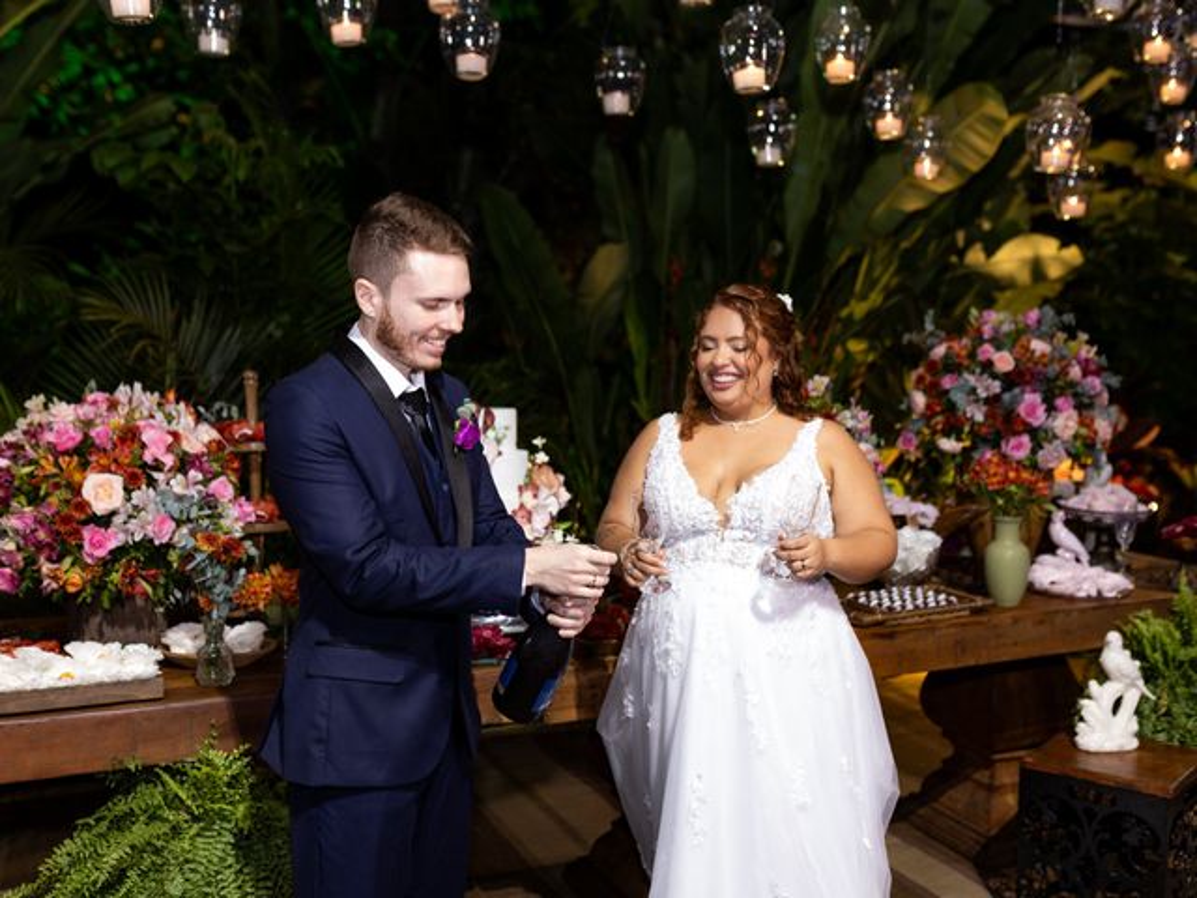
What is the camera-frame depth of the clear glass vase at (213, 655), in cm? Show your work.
Opposite edges: (220, 616), (214, 688)
True size parallel to the image plane ~ 18.2 cm
Apparent size = sqrt((220 - 214)**2 + (688 - 616)**2) = 72 px
Focal length ~ 1360 px
Distance = focal length * true size / apparent size = 1360 * 18.2 / 72 = 343.8 cm
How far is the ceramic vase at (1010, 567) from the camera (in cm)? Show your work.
Opposite edges: (1007, 515), (1007, 607)
True size parallel to the image plane ~ 30.0 cm
Apparent size = 607 - 515 = 92 px
Distance = focal length * true size / apparent size = 1360 * 30.0 / 92 = 443.5 cm
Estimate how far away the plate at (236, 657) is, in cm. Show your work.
Opposite edges: (165, 662), (279, 647)
True size parallel to the image plane ~ 30.2 cm
Apparent size = sqrt((279 - 165)**2 + (662 - 647)**2) = 115 px
Distance = focal length * true size / apparent size = 1360 * 30.2 / 115 = 357.1 cm
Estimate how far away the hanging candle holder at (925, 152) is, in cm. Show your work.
Opposite edges: (920, 115), (931, 182)
True size parallel to the image plane ~ 28.1 cm
Apparent size = sqrt((931 - 920)**2 + (182 - 115)**2) = 68 px
Distance = focal length * true size / apparent size = 1360 * 28.1 / 68 = 562.0 cm
